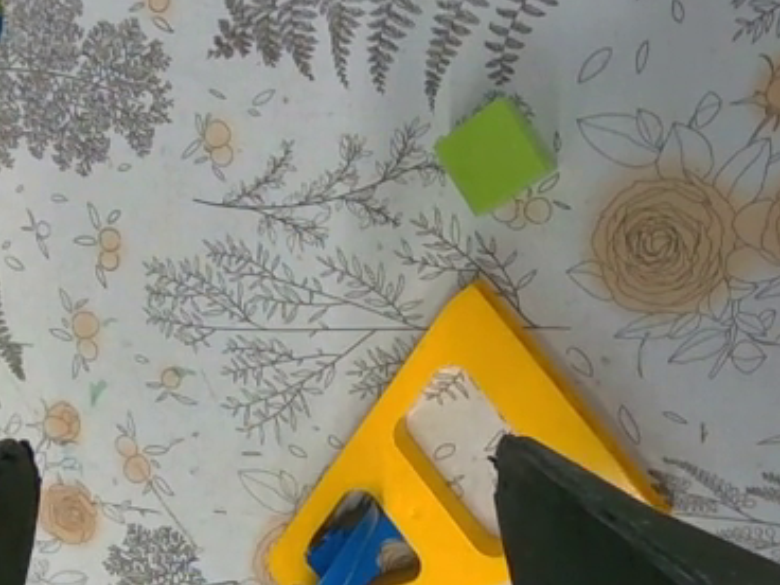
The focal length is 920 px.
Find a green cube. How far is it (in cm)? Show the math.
Location: (492, 151)
Edges: (454, 181), (533, 129)
Span in pixels = √((533 − 454)² + (181 − 129)²) = 95 px
True span ≈ 2.7 cm
Distance = focal length × true span / span in pixels = 920 × 2.7 / 95 = 26.1 cm
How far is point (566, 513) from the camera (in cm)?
11.4
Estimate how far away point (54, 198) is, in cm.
36.2
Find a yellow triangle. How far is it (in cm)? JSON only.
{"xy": [507, 399], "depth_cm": 28.8}
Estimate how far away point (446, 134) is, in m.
0.296
